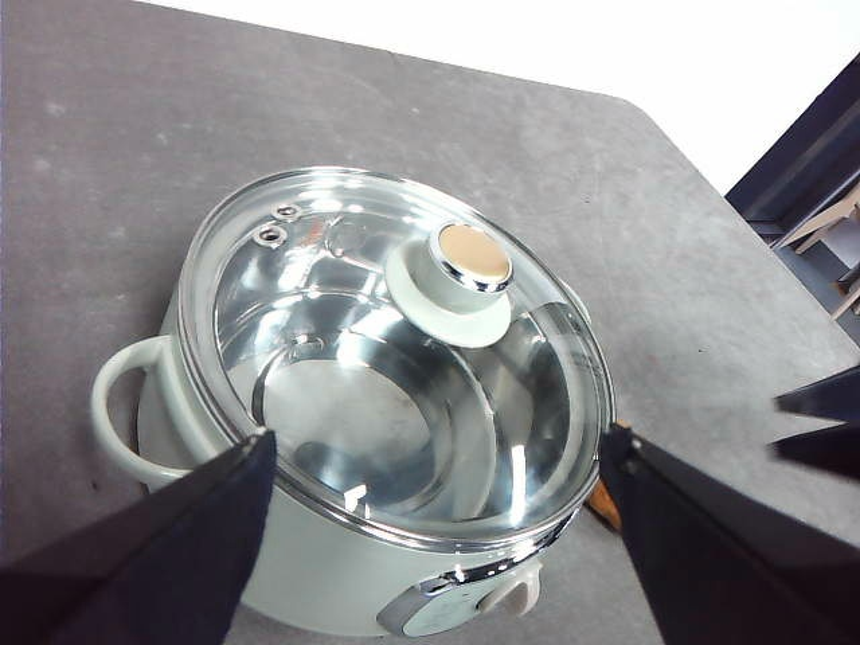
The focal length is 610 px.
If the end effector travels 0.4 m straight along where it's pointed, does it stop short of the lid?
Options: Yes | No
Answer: No
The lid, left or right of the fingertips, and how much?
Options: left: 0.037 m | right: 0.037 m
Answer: left: 0.037 m
